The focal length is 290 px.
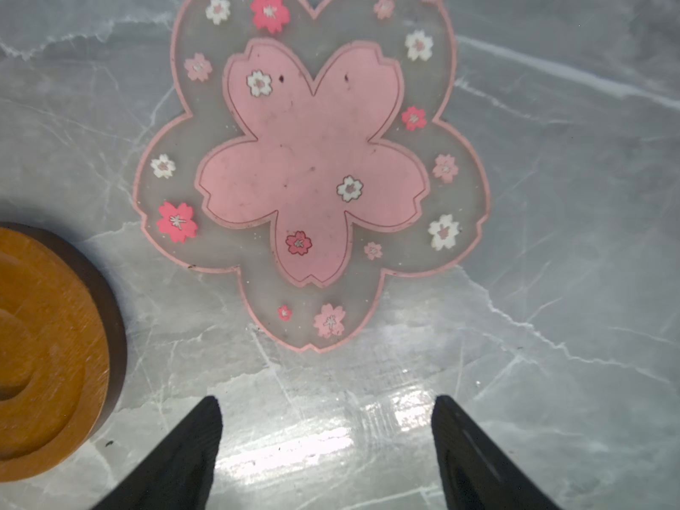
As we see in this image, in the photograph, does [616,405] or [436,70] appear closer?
[436,70]

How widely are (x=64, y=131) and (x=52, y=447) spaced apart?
13.4cm

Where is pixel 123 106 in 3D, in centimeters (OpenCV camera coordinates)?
(-9.6, -6.1, 12.1)

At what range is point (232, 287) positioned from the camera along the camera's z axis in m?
0.132

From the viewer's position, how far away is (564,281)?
13.9 cm

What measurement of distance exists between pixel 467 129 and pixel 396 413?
0.128 meters

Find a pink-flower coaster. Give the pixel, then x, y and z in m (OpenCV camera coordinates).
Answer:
(312, 163), at (-0.013, -0.038, 0.127)

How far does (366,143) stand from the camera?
12.8 cm

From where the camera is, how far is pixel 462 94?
0.418ft

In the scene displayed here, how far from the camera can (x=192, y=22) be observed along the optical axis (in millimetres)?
118

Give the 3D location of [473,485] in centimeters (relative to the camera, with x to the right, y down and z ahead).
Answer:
(3.3, 5.4, 7.5)

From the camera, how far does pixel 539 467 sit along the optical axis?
0.149 meters

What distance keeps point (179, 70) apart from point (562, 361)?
21.7 cm

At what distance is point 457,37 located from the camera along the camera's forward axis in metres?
0.125

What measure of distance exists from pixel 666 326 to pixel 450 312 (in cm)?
10.4

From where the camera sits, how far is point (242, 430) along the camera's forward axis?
139 mm
